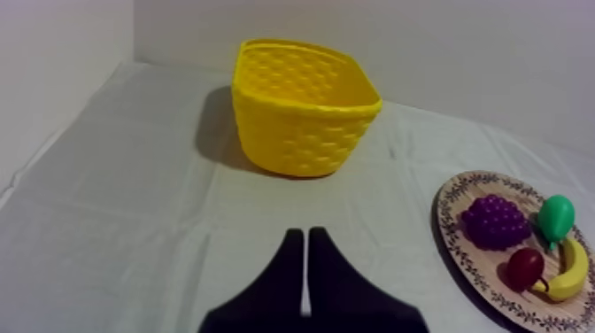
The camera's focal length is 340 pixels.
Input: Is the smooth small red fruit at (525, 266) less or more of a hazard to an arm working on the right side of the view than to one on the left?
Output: More.
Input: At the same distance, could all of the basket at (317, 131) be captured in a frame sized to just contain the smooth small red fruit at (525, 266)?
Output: No.
